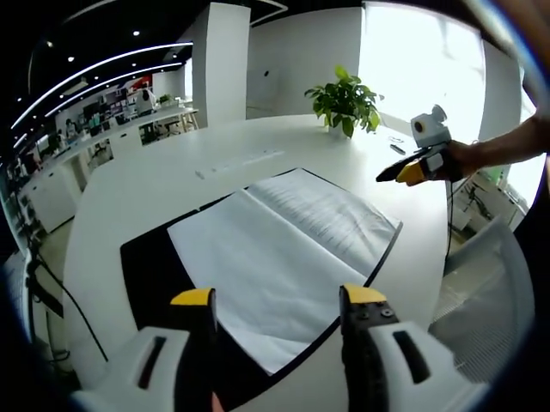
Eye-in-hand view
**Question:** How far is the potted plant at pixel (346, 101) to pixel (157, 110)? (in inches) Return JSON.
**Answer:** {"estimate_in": 171.5}

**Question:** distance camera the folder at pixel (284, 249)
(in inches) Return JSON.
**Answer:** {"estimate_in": 10.6}

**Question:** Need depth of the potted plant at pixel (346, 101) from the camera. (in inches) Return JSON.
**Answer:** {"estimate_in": 27.5}

